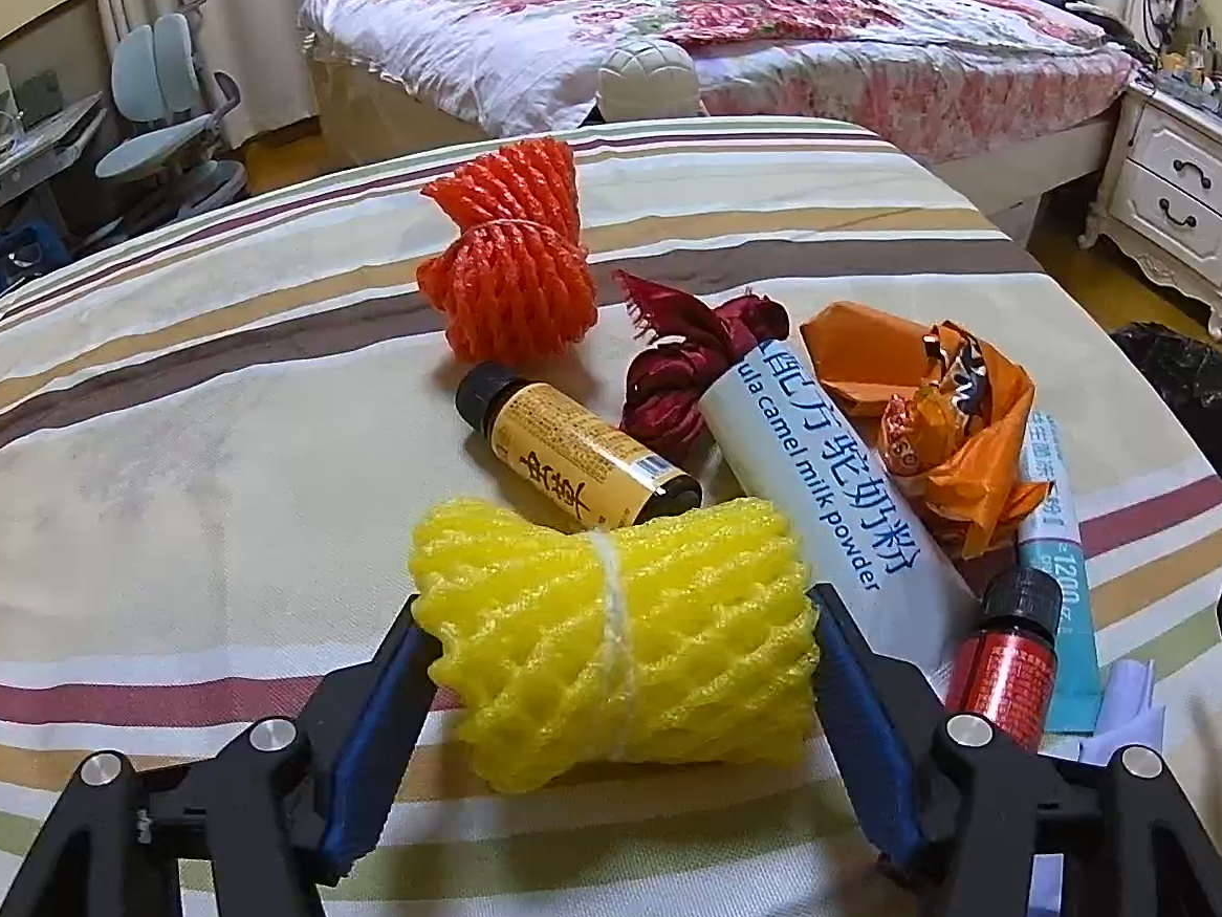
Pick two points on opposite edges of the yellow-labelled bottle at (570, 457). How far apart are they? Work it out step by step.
Physical size ≈ 2.2 cm
Opposite edges: (546, 496), (597, 417)
Size in pixels = √((597 - 546)² + (496 - 417)²) = 94 px
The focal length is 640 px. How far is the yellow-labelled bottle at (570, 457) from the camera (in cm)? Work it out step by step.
Depth = focal length · physical size / size in pixels = 640 · 2.2 / 94 = 15.0 cm
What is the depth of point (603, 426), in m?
0.15
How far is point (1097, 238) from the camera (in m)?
1.44
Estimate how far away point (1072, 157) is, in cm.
114.6
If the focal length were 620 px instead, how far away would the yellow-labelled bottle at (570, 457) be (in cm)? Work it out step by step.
Depth = focal length · physical size / size in pixels = 620 · 2.2 / 94 = 14.5 cm
